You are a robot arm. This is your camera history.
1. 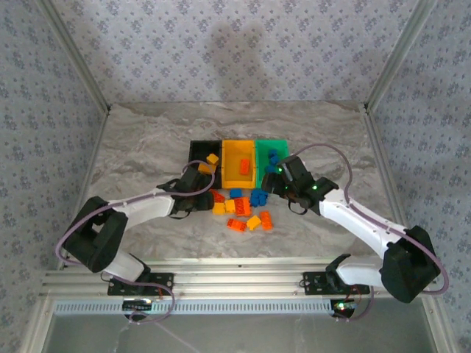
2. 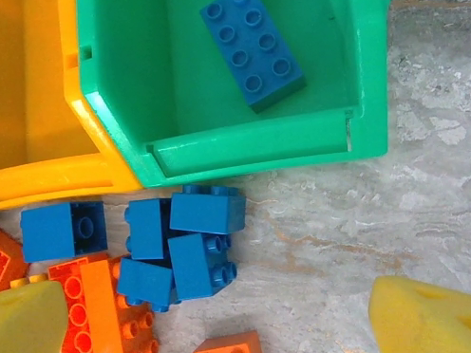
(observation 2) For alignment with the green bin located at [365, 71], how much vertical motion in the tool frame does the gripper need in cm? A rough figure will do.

up by 4 cm

